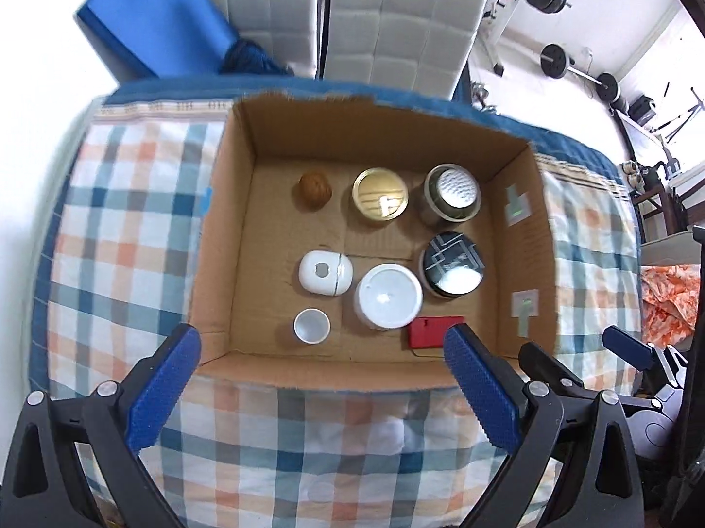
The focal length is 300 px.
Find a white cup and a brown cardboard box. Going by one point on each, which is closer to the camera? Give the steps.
White cup: pixel (312, 323), depth ≈ 27.2 cm
Brown cardboard box: pixel (258, 229), depth ≈ 33.8 cm
Compare the depths: 27.2 < 33.8
Closer to the camera: white cup
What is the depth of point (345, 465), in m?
0.270
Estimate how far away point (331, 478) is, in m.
0.264
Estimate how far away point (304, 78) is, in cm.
41.0
